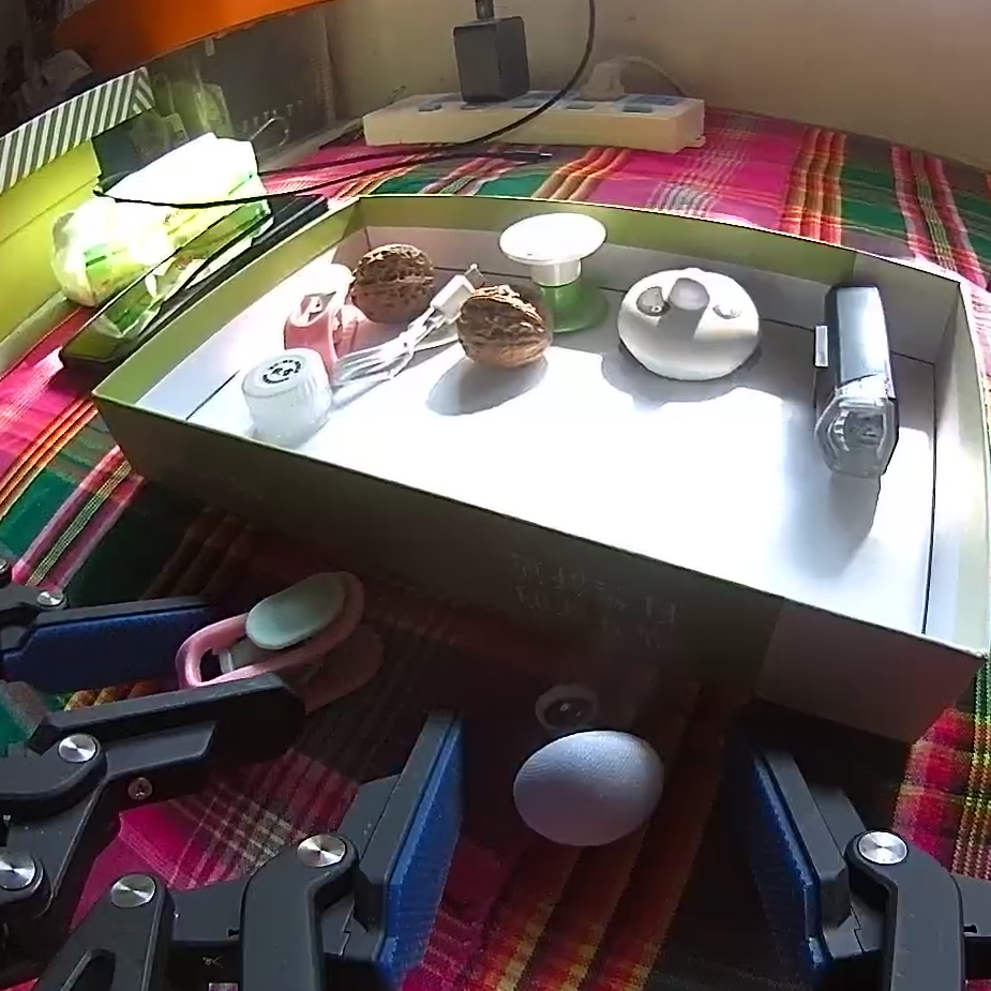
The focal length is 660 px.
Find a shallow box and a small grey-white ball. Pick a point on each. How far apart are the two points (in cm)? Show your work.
Shallow box: at (606, 502), depth ≈ 16.6 cm
Small grey-white ball: at (588, 787), depth ≈ 10.0 cm
Offset across the image ≈ 5.0 cm
Depth offset = 16.6 - 10.0 = 6.6 cm
Distance = √(offset across the image² + depth offset²) = √(5.0² + 6.6²) = 8.3 cm
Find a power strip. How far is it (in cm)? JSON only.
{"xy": [636, 121], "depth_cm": 35.0}
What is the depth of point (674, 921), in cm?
10.5
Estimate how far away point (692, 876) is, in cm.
11.0
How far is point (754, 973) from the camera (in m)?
0.098
